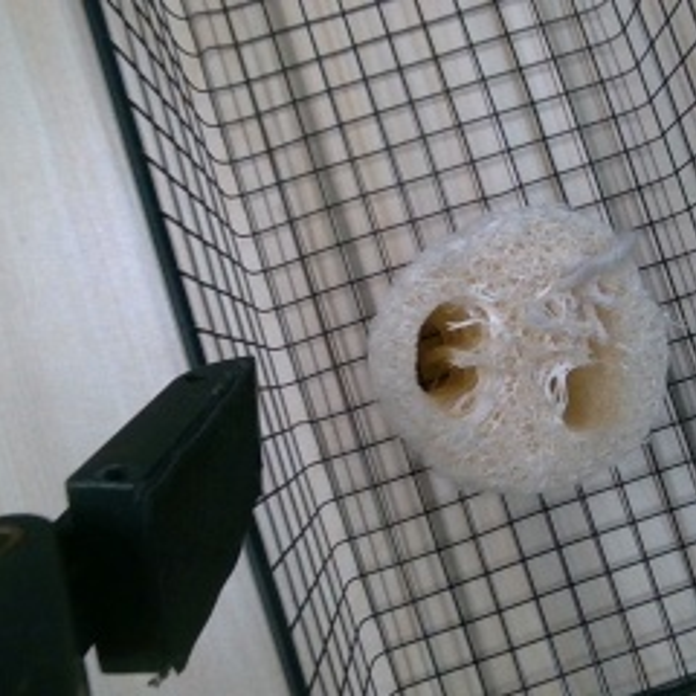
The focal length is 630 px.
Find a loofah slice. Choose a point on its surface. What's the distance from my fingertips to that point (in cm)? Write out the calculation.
Where the fingertips would meet: pixel (472, 384), depth ~ 11.2 cm
Loofah slice: pixel (520, 349), depth ~ 13.0 cm
Ahead = object depth - fingertip depth = 13.0 - 11.2 = 1.8 cm
Right of the fingertips ~ 1.1 cm
Down from the fingertips ~ -0.6 cm
Total distance = sqrt(ahead**2 + right**2 + down**2) = sqrt(1.8**2 + 1.1**2 + (-0.6)**2) = 2.2 cm
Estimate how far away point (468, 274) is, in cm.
12.8
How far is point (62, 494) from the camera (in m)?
0.206
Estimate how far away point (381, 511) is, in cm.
20.7
